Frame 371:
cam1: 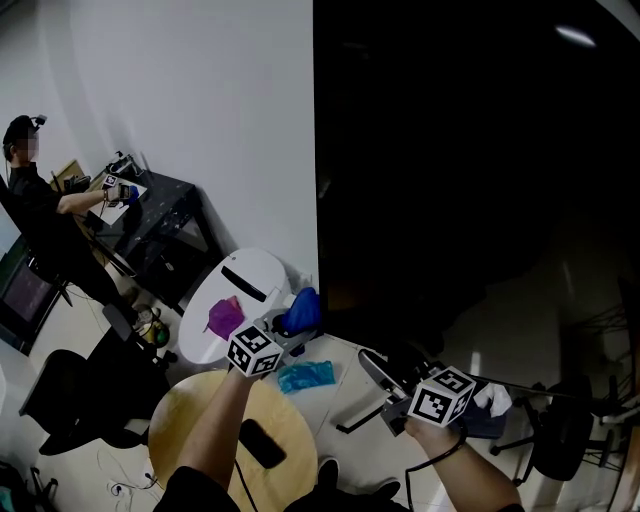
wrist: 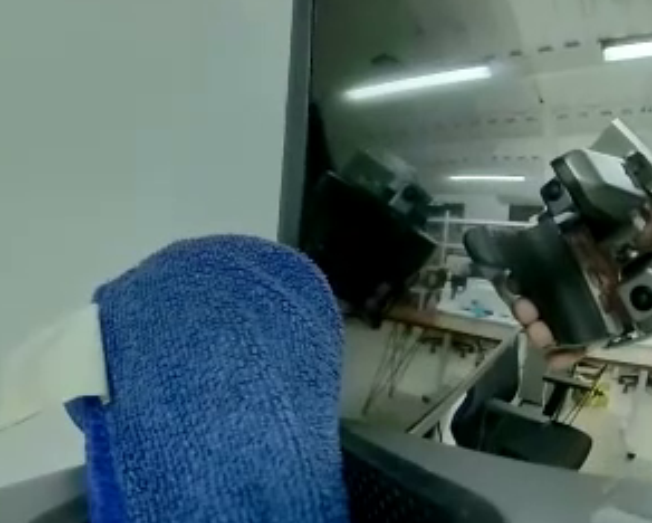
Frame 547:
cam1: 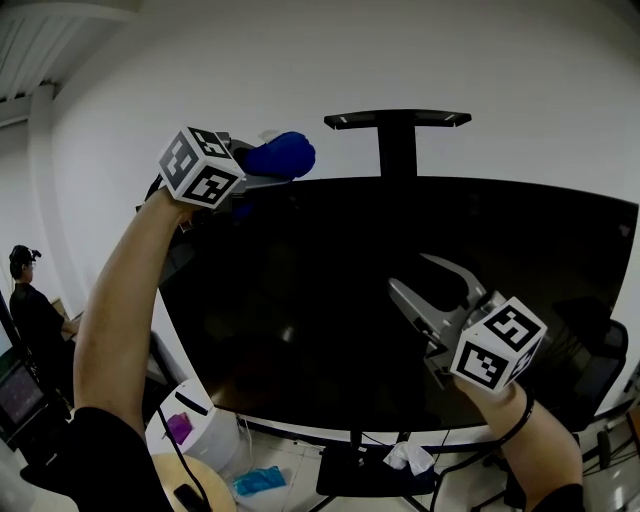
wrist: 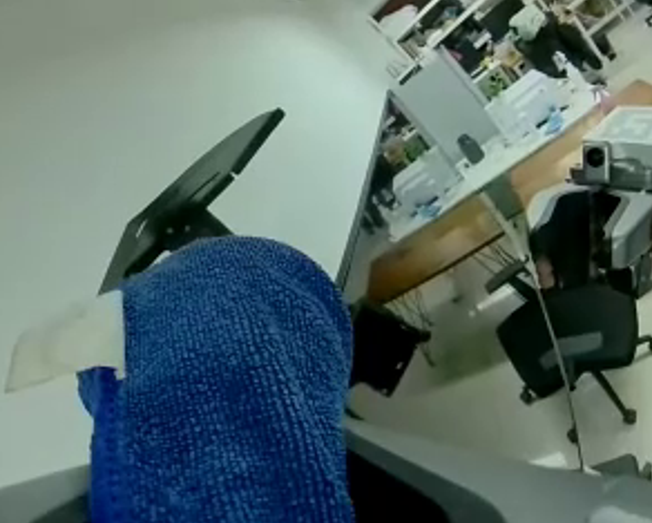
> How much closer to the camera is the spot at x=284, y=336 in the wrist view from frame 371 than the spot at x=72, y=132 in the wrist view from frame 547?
48.7 centimeters
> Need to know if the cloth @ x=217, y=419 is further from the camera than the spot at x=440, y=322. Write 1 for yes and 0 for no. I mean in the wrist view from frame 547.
0
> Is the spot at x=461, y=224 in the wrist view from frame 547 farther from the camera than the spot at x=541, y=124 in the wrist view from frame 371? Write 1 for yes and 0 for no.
0
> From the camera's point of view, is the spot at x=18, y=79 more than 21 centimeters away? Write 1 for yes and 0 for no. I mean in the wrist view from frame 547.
1
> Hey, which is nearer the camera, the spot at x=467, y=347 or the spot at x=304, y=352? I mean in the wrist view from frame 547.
the spot at x=304, y=352
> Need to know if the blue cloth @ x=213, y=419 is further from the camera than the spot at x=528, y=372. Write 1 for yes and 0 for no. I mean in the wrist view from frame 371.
0
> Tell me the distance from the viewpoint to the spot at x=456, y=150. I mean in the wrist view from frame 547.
~269.0 centimeters
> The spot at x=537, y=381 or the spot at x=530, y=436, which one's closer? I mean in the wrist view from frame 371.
the spot at x=530, y=436
